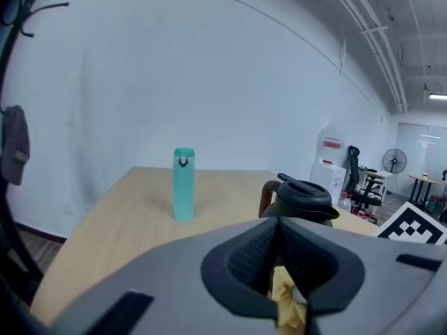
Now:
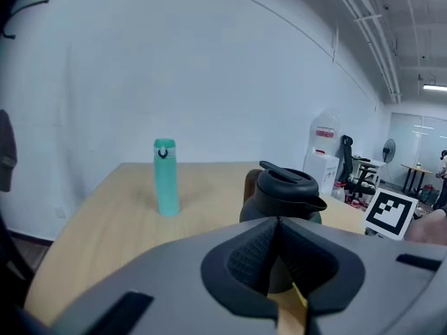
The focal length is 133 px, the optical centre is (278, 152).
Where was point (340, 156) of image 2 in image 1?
[347, 166]
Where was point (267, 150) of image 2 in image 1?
[274, 160]
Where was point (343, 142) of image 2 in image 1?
[350, 152]
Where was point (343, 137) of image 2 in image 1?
[350, 148]
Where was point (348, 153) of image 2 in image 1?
[354, 163]
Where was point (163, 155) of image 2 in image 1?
[183, 163]
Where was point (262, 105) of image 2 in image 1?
[272, 117]
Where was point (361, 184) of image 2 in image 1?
[367, 195]
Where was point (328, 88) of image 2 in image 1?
[335, 99]
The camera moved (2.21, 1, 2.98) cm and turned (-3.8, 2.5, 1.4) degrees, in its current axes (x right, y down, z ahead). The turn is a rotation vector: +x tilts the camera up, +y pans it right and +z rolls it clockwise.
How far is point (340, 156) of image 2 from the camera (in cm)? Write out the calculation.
Same point in image 1: (347, 166)
Lens distortion: too large to triangulate
Estimated depth ≈ 224.0 cm
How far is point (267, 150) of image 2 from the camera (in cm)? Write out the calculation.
Same point in image 1: (274, 160)
Lens distortion: small
Corrected for the turn = (274, 160) rotated by (3.8, -2.5, -1.4) degrees = (268, 151)
Shift in x = 268 − 267 = 1 px, too small to triangulate
Estimated depth ≈ 121.0 cm
